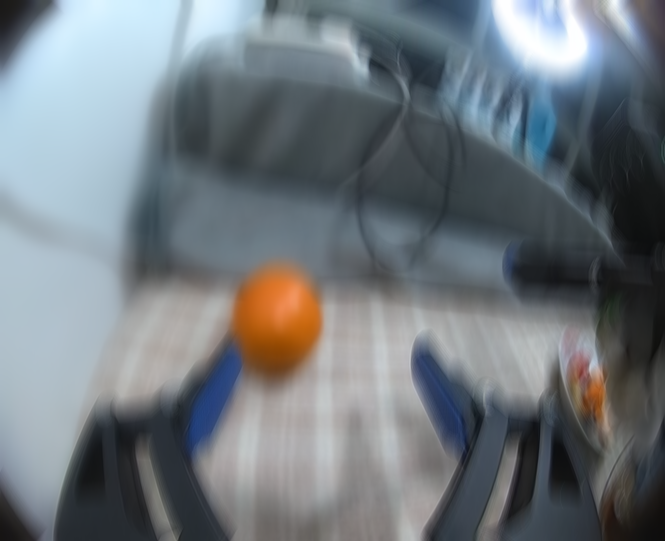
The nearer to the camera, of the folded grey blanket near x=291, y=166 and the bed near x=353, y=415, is the bed.
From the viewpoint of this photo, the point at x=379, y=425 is 15.7 cm away.
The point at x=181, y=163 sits 21.0 cm from the camera.
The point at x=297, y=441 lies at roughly 13.7 cm from the camera.
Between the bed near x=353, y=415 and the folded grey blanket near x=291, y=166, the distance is 22.6 cm.
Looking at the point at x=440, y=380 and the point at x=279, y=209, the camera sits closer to the point at x=440, y=380.
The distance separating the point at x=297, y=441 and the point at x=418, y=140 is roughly 27.7 cm.
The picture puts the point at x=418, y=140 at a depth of 21.9 cm.
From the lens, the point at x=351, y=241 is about 24.2 cm away.
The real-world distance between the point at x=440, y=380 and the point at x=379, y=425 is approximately 9.9 cm.
